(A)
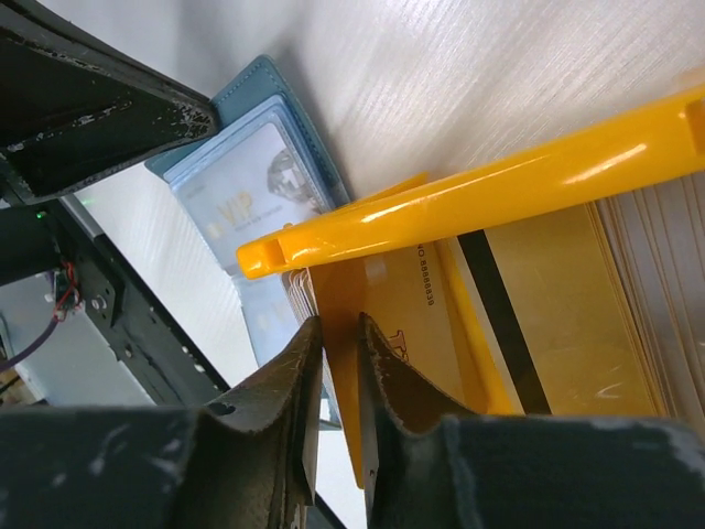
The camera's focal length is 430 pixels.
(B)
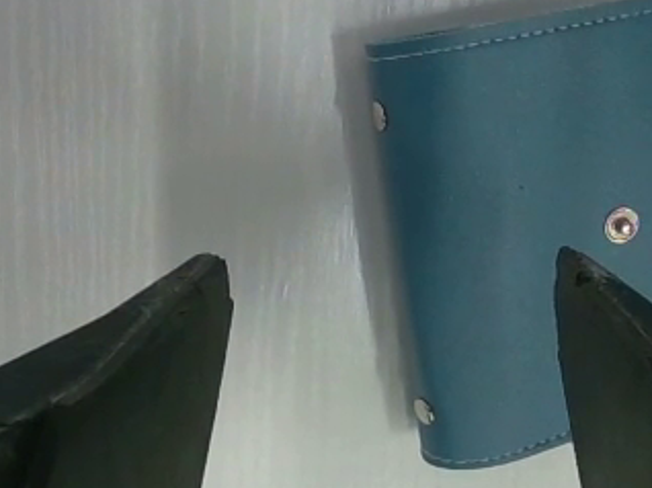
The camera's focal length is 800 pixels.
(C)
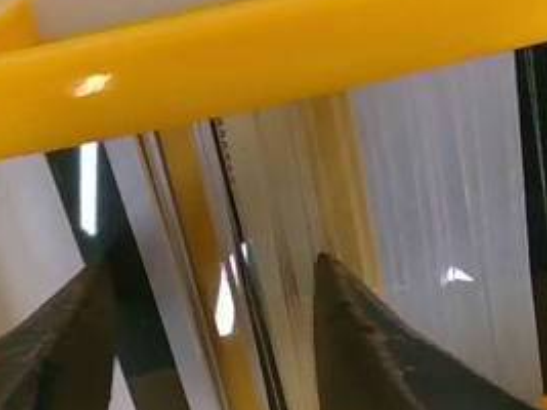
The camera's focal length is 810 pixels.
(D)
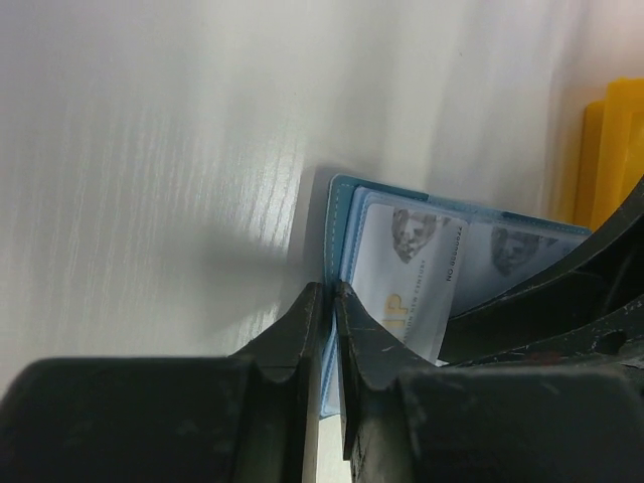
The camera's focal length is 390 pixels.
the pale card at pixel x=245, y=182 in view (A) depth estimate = 19.6 centimetres
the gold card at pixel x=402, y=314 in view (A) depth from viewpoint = 15.7 centimetres
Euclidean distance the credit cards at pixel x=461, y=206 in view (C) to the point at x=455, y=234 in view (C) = 0.7 centimetres
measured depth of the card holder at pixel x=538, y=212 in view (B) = 18.0 centimetres
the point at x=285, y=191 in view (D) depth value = 14.4 centimetres
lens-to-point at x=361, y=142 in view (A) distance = 17.4 centimetres
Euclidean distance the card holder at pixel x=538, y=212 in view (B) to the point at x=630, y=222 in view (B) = 2.4 centimetres
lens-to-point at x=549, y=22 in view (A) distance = 12.2 centimetres
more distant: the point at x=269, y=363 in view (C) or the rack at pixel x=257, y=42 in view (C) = the point at x=269, y=363 in view (C)
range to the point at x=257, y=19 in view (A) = 18.1 centimetres
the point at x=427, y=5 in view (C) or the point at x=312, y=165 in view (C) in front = the point at x=427, y=5 in view (C)
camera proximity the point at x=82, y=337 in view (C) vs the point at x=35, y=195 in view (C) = the point at x=82, y=337 in view (C)
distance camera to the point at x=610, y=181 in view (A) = 7.4 centimetres
